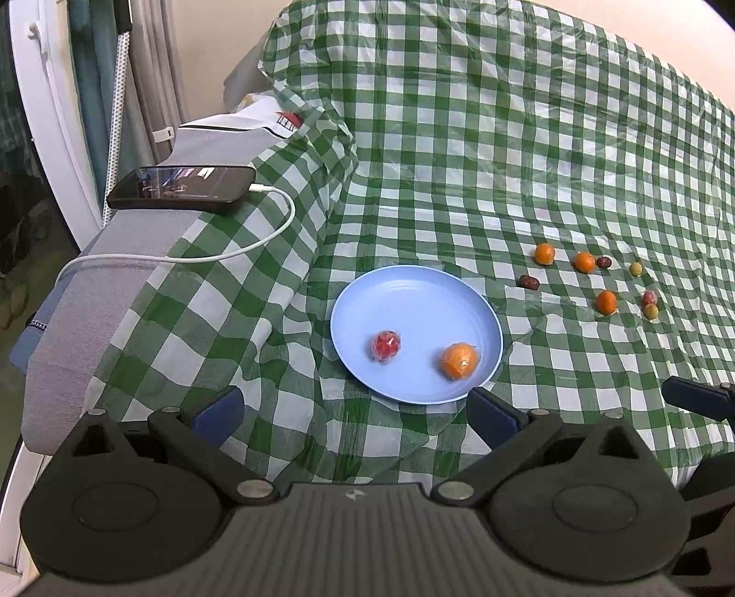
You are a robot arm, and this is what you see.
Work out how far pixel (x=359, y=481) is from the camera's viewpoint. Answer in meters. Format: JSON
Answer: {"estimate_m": 0.269}
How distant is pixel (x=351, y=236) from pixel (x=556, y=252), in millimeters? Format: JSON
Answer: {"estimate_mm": 356}
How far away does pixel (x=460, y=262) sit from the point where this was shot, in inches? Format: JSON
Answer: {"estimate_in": 19.5}
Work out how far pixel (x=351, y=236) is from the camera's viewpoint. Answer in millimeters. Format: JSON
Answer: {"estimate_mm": 519}
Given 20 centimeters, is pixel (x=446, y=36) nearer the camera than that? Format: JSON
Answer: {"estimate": false}
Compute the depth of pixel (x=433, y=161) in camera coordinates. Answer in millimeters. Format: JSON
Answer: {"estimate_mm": 604}
